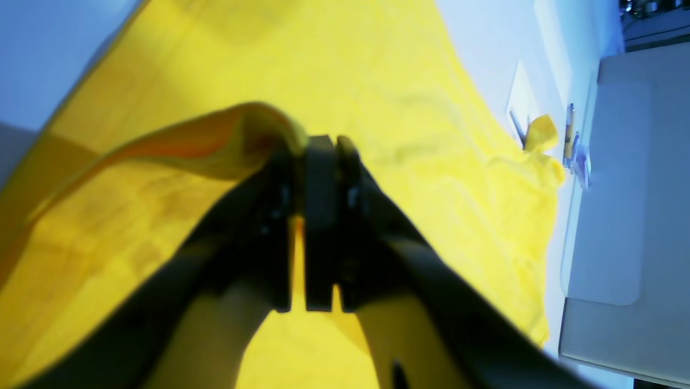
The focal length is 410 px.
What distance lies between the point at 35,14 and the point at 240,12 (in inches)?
3.79

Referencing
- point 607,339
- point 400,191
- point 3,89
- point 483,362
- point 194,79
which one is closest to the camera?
point 483,362

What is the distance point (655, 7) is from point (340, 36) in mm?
1384

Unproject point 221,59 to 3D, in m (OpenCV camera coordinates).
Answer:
(-0.062, -0.067, 0.198)

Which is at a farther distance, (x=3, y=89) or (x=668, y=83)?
(x=668, y=83)

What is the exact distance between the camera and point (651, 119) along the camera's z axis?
32.83 inches

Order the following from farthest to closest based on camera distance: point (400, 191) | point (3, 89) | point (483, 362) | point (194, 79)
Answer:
point (400, 191) → point (194, 79) → point (3, 89) → point (483, 362)

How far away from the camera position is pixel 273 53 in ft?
0.74

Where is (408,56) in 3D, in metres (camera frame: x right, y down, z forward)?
(0.050, -0.110, 0.332)

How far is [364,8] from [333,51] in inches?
2.03

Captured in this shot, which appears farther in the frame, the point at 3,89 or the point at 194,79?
the point at 194,79

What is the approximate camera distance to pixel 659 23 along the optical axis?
1.22 metres

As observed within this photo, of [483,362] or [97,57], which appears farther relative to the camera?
[97,57]

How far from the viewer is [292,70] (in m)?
0.23

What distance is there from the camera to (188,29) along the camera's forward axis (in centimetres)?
18.5

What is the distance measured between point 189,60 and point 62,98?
0.06 metres

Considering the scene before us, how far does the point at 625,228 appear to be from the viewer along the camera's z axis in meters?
0.77

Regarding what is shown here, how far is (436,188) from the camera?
1.174 feet

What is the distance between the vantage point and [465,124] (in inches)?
15.96

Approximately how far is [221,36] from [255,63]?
2.3 centimetres

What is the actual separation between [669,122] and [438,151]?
69.9 cm

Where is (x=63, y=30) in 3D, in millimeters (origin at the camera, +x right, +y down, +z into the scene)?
(-105, -61, 143)

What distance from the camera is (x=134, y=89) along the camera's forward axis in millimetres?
164
